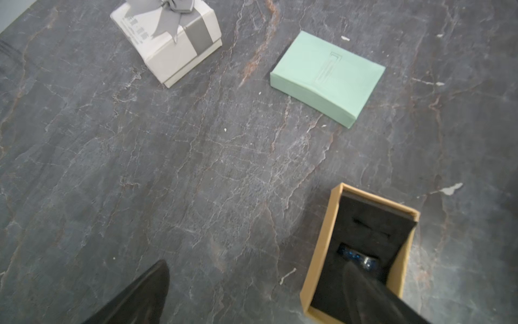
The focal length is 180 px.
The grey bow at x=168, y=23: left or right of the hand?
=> left
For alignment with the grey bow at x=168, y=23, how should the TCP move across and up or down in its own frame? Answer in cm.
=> 7.9 to the left; 11.9 up
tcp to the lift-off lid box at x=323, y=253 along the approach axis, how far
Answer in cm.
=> 1.5
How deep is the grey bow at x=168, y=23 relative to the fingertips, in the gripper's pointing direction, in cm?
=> 13.5
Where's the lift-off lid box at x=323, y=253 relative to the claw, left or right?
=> right
